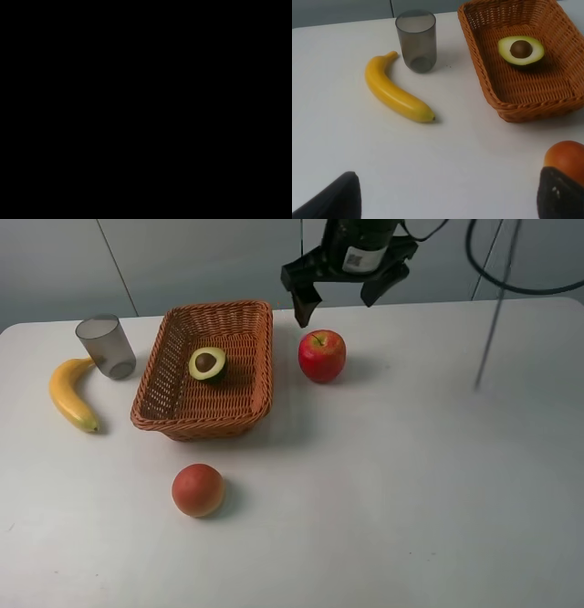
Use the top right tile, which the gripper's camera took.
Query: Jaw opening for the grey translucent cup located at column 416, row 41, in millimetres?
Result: The width across the grey translucent cup located at column 416, row 41 works out to 74 millimetres.
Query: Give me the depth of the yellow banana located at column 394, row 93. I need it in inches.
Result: The distance from the camera to the yellow banana located at column 394, row 93 is 16.4 inches.
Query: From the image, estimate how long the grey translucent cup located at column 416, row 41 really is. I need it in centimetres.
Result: Measured along its longest side, the grey translucent cup located at column 416, row 41 is about 12.8 centimetres.
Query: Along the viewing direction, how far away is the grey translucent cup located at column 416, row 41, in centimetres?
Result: Along the camera's viewing axis, the grey translucent cup located at column 416, row 41 is 43.6 centimetres out.
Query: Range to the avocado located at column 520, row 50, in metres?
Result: The avocado located at column 520, row 50 is at a depth of 0.449 metres.
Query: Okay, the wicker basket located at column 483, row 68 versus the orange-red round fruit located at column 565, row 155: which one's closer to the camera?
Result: In the comparison between the wicker basket located at column 483, row 68 and the orange-red round fruit located at column 565, row 155, the closer to the camera is the orange-red round fruit.
